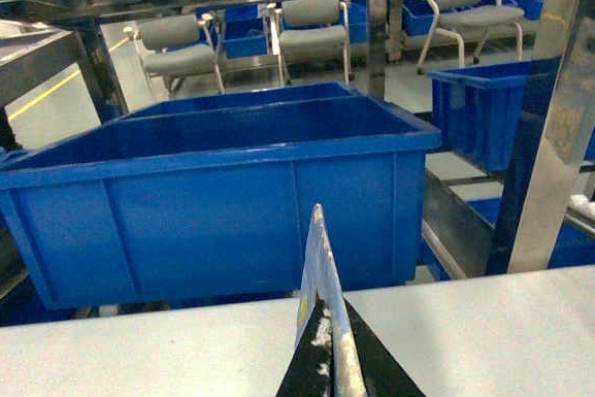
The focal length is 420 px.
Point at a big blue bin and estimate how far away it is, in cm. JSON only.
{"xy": [178, 206], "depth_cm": 42.6}
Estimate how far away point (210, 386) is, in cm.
32.5
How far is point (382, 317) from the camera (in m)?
0.362
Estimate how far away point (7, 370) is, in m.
0.357
